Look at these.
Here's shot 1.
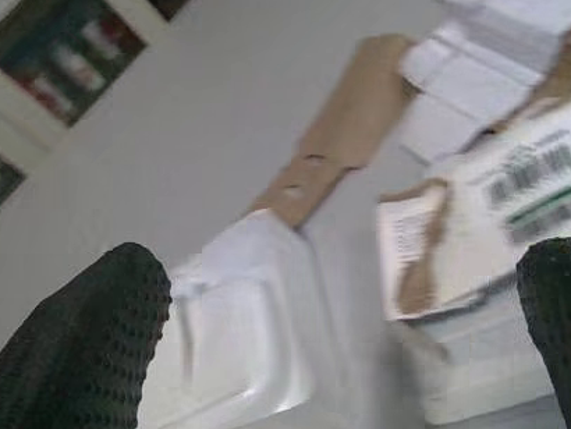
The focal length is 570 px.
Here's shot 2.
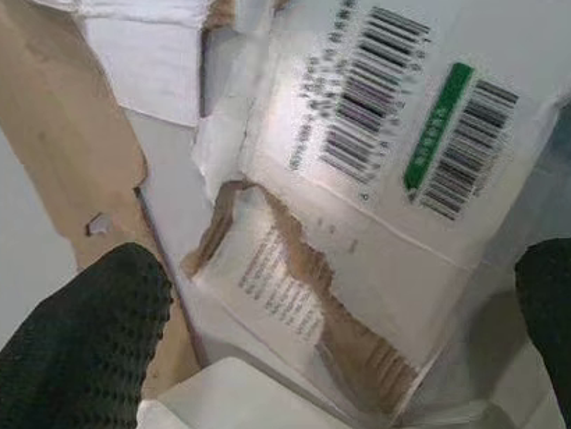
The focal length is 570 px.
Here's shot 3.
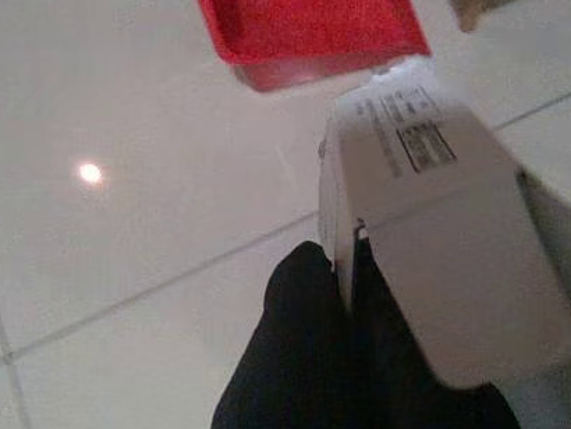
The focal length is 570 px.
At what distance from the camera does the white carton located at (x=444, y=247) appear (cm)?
7.6
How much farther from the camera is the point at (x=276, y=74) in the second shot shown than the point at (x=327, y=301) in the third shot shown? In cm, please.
4.1
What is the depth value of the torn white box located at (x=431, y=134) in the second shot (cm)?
9.6
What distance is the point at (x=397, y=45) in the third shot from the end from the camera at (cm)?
35.1
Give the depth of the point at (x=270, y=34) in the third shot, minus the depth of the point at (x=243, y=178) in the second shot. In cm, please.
56.8
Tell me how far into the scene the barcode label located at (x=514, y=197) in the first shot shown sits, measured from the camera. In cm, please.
21.0
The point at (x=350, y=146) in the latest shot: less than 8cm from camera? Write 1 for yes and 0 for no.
0
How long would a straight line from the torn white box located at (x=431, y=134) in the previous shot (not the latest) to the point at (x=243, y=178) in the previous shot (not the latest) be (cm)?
5.0
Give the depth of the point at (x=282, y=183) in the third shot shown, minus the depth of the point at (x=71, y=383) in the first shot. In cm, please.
60.6
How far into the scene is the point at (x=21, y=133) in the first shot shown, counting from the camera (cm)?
108.2
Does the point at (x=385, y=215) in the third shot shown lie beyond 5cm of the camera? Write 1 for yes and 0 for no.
1
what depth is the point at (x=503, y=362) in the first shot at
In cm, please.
18.6
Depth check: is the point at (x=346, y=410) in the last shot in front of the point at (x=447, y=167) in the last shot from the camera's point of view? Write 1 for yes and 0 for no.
1
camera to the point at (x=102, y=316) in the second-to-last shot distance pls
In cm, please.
7.6
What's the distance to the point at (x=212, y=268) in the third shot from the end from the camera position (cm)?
27.5
